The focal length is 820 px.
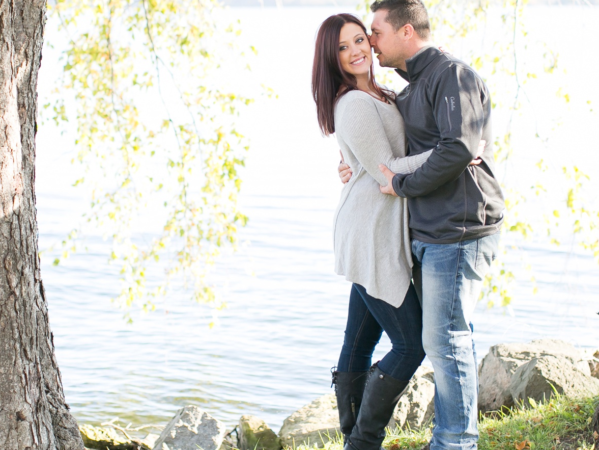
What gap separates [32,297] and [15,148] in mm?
719

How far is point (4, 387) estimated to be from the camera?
3792 mm

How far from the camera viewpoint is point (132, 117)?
22.8 ft

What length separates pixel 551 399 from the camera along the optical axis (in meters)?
5.13

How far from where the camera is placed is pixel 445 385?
386 cm

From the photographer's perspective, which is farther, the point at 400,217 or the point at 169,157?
the point at 169,157

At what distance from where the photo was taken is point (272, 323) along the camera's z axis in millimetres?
10347

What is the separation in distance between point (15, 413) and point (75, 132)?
382 cm

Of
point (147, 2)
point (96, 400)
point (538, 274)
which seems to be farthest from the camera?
point (538, 274)

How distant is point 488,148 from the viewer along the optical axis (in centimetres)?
391

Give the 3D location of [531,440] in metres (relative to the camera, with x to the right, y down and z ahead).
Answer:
(1.23, 1.13, 4.38)

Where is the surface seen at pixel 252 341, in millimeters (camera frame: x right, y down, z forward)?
(-568, 1386, 9869)

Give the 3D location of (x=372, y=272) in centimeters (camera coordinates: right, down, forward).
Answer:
(34, 22, 379)

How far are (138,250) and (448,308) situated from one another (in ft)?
12.9

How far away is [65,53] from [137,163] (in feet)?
3.62

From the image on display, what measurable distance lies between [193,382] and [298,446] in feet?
11.6

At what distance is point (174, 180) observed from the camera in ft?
26.0

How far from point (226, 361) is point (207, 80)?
369 centimetres

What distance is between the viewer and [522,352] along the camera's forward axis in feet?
19.4

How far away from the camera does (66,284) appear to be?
463 inches

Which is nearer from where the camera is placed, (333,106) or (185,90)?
(333,106)

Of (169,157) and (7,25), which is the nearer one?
(7,25)

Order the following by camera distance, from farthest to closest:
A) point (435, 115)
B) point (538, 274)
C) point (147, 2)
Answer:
1. point (538, 274)
2. point (147, 2)
3. point (435, 115)
